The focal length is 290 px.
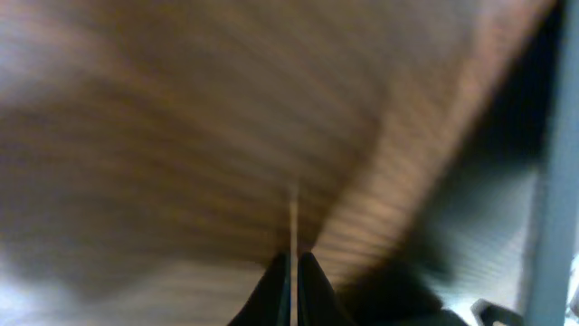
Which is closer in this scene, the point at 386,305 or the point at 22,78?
the point at 22,78

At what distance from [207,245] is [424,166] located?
8.4 cm

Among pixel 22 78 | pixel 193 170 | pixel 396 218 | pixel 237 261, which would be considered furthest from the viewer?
pixel 396 218

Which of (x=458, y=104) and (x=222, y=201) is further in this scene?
(x=458, y=104)

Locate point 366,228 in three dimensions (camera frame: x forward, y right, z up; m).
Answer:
(0.115, 0.029, -0.025)

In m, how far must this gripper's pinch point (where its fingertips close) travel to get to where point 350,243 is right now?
0.030

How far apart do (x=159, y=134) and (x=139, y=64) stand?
13 millimetres

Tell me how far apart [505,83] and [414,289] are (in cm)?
12.8

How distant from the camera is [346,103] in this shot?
0.251 ft

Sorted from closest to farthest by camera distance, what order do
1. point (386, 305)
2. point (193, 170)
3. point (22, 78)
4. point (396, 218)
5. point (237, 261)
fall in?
point (22, 78) < point (193, 170) < point (237, 261) < point (396, 218) < point (386, 305)

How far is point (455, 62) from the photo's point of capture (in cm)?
9.1

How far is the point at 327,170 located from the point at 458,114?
0.058 m

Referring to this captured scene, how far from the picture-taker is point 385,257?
0.446ft

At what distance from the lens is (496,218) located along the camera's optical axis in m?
0.191

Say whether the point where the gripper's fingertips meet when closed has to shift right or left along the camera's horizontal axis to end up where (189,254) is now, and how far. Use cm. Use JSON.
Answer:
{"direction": "left", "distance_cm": 2.6}

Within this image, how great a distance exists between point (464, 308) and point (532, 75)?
0.238m

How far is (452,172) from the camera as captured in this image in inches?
4.98

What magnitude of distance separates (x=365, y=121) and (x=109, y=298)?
80 millimetres

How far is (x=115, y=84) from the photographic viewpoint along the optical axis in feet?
0.160

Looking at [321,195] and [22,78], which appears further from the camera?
[321,195]

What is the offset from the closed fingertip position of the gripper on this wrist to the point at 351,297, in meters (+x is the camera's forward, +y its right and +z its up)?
(0.044, 0.029, -0.030)

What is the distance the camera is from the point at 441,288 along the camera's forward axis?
8.18 inches

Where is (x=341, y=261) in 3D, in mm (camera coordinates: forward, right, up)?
(118, 20, -39)

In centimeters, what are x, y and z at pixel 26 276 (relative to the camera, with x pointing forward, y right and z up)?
(5.8, -5.3, -2.2)

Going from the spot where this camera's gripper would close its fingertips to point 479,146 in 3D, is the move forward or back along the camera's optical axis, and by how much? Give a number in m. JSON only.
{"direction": "forward", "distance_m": 0.031}

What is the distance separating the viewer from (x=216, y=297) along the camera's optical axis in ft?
0.298

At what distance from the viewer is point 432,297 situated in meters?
0.209
